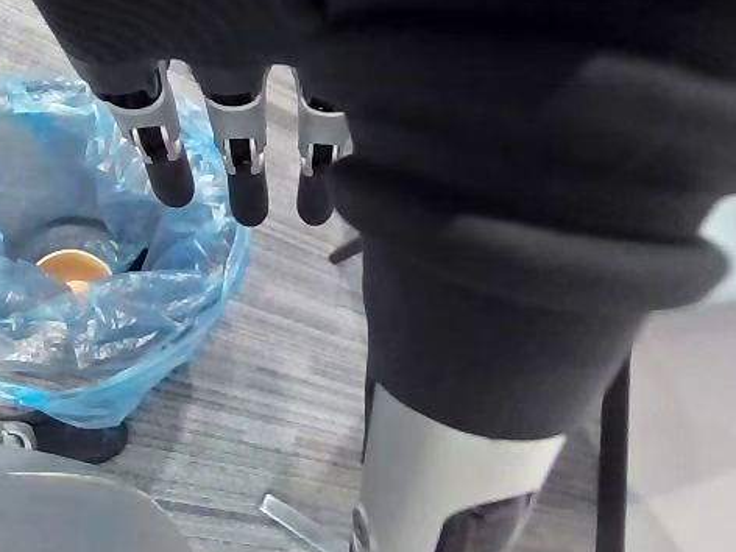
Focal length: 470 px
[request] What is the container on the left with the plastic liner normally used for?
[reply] Holding trash
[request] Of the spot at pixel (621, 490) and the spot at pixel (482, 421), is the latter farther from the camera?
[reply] No.
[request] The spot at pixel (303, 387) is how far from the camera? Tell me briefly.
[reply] The camera sees the spot at pixel (303, 387) at a depth of 0.637 m.
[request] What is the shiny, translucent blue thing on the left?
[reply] A plastic bin bag
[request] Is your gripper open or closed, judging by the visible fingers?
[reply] Open, fingers extended
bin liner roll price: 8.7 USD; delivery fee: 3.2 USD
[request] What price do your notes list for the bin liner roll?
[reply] 8.7 USD
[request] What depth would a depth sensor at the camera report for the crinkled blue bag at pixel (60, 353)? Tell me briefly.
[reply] The crinkled blue bag at pixel (60, 353) has a depth from the camera of 0.273 m.
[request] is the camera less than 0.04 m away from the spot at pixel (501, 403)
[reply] No.
